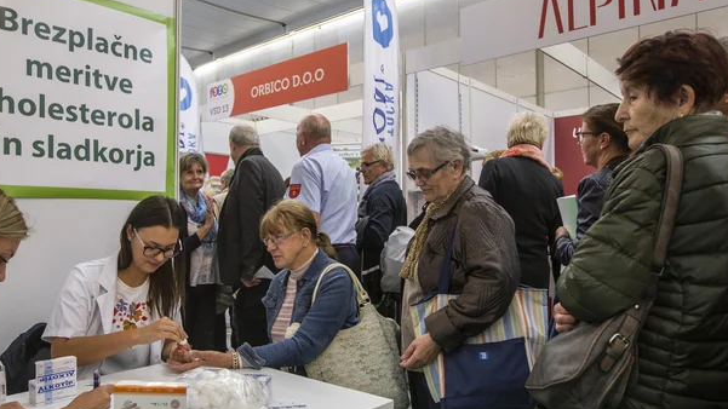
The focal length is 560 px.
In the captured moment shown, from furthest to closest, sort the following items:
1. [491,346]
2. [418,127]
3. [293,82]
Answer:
[293,82], [418,127], [491,346]

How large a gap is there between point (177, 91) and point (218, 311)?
139 cm

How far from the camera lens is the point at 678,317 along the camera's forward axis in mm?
1050

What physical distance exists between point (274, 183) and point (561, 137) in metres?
5.25

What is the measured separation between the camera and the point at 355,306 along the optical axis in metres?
1.90

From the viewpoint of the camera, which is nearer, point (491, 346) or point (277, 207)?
point (491, 346)

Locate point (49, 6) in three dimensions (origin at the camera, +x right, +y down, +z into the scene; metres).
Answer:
(-1.13, -0.71, 2.05)

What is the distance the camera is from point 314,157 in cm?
313

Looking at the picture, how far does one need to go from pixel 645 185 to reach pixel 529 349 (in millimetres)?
770

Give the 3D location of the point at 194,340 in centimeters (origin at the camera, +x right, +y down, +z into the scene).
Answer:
(-96, 78, 317)

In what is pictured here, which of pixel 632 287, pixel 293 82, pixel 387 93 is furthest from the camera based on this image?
pixel 293 82

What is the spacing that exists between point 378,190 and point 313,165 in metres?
0.39

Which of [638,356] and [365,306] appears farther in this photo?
[365,306]

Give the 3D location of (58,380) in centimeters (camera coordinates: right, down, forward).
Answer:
(-84, 49, 154)

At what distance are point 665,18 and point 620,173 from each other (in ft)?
5.84

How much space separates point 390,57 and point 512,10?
86cm

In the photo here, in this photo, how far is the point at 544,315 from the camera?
5.84ft

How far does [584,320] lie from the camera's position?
3.83 ft

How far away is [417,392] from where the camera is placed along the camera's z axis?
2084 millimetres

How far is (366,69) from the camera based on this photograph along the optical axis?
345 cm

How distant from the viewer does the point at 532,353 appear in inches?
66.8

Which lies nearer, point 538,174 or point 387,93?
point 538,174

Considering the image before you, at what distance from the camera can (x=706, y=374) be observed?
1034 mm
